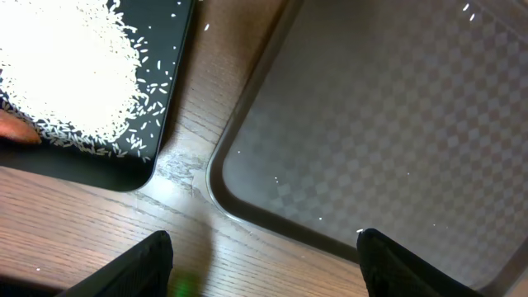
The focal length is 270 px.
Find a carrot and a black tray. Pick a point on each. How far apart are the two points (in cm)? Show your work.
Carrot: pixel (17, 131), depth ≈ 21.6 cm
Black tray: pixel (114, 173), depth ≈ 23.2 cm
Difference across the image ≈ 7.8 cm
Depth difference = 23.2 - 21.6 = 1.6 cm
Straight-line distance = √(difference across the image² + depth difference²) = √(7.8² + 1.6²) = 8.0 cm
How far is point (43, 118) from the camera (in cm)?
22.5
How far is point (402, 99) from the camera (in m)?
0.267
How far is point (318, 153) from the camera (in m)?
0.270
